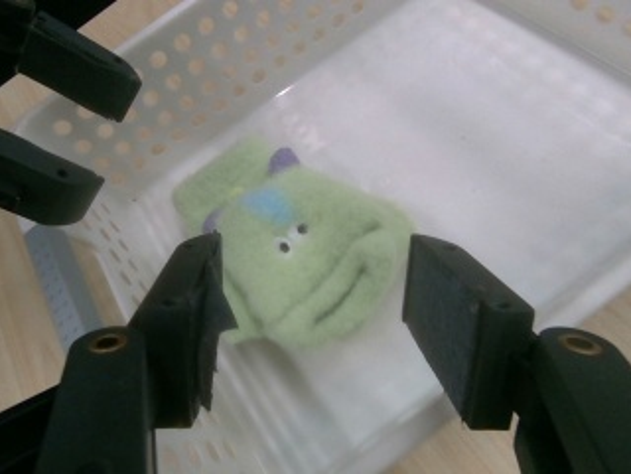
Question: What's the distance to the toy near <300, 257> from the camera position? Use centimetres.
Answer: 17.9

Question: How far do you reckon the point at <20, 376> is from the point at <196, 139>? Use centimetres.
Answer: 17.3

Question: How far does the point at <346, 303> sit from the toy near <300, 257>? Use centimetres.
Answer: 2.7

Question: Who's farther from the camera here, the point at <225, 141> or the point at <456, 190>?
Answer: point at <225, 141>

